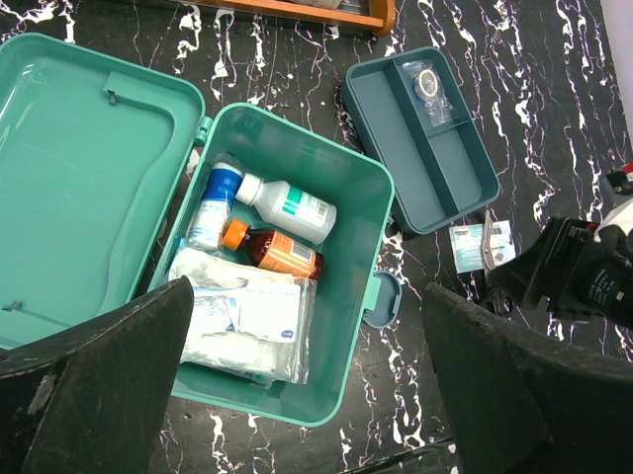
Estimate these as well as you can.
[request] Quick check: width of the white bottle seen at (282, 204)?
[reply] The true width of the white bottle seen at (282, 204) is 4.2 cm.
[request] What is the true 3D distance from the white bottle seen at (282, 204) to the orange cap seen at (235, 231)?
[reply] Going straight from the white bottle seen at (282, 204) to the orange cap seen at (235, 231) covers 5.1 cm.
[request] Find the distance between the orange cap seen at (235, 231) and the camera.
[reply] The depth at the orange cap seen at (235, 231) is 36.7 cm.
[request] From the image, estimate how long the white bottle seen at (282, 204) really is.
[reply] The span of the white bottle seen at (282, 204) along its longest direction is 9.8 cm.
